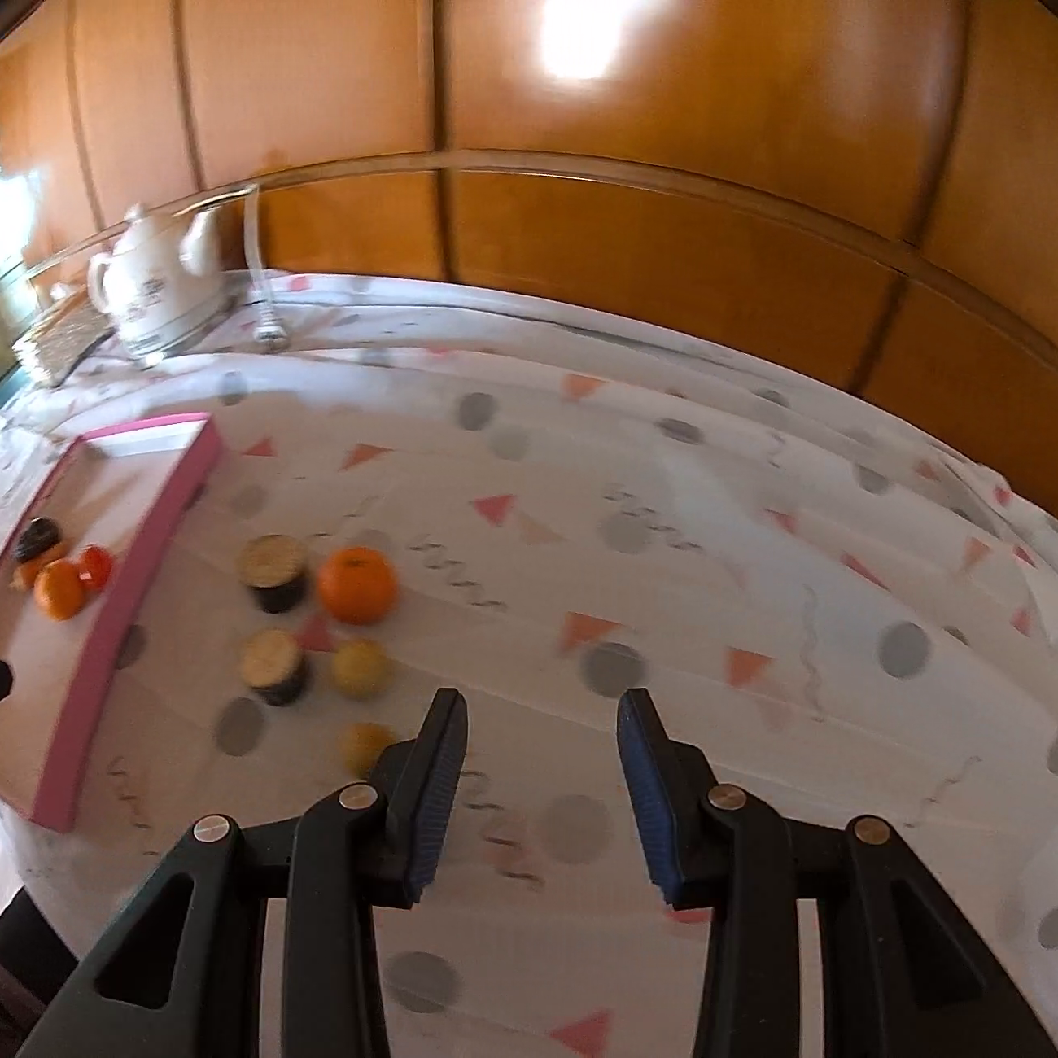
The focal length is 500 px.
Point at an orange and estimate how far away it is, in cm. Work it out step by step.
Pixel: (355, 582)
Edge pixels: (357, 547), (357, 624)
Size in the image = 624 - 547 = 77 px
Real size ≈ 3.8 cm
Distance from the camera = focal length × real size / size in the image = 500 × 3.8 / 77 = 24.7 cm
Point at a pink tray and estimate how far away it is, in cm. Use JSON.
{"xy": [120, 490], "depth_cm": 29.0}
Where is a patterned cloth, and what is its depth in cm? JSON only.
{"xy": [834, 604], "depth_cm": 23.8}
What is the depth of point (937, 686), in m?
0.200
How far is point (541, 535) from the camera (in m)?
0.284
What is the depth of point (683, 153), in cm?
26.1
